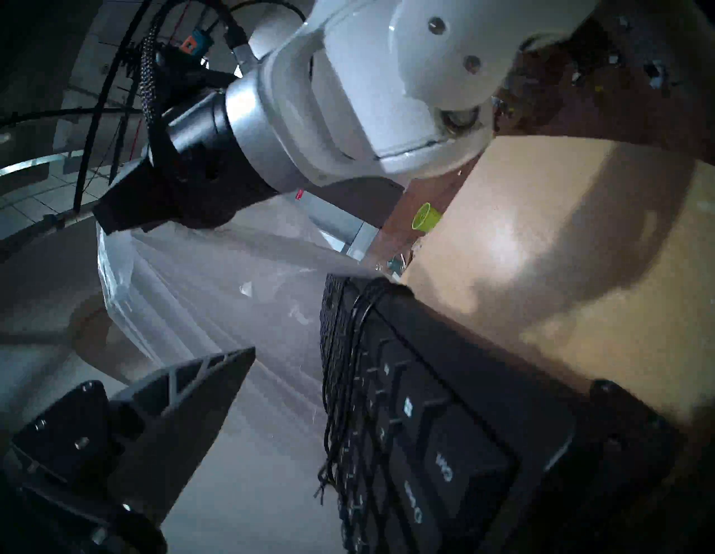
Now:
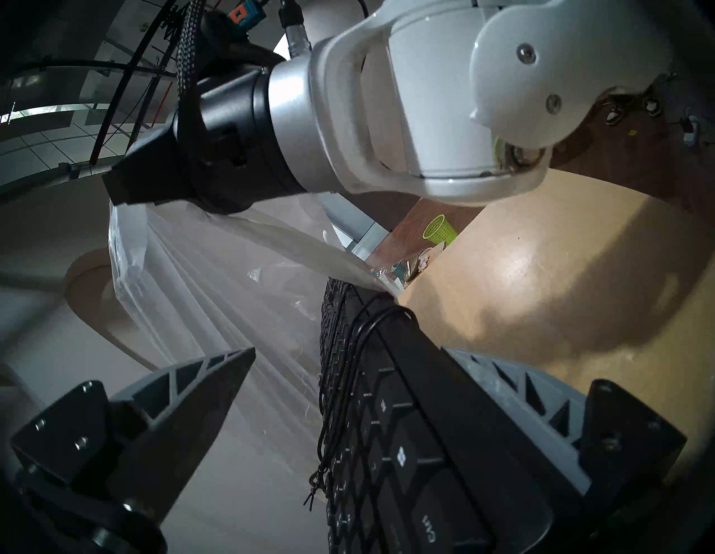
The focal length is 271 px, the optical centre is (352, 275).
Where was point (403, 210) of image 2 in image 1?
[388, 204]
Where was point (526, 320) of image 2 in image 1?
[517, 283]
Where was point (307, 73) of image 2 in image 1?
[256, 85]
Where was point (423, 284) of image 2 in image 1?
[416, 269]
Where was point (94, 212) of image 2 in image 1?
[85, 258]
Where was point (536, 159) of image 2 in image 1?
[472, 118]
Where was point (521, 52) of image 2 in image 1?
[432, 25]
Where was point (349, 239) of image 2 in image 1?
[341, 243]
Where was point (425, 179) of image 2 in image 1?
[380, 159]
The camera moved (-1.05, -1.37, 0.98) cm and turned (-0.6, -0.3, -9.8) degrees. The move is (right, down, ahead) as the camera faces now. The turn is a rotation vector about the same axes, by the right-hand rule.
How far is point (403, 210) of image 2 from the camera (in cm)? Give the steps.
Same point in image 1: (388, 204)
Lens distortion: small
Without the rotation = (388, 204) rotated by (0.6, 0.3, 9.8) degrees = (401, 208)
Shift in x = 401 - 403 = -2 px, too small to triangulate
Depth by eye ≈ 415.2 cm
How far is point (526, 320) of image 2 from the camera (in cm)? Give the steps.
Same point in image 1: (517, 283)
Lens distortion: too large to triangulate
Depth by eye ≈ 31.9 cm
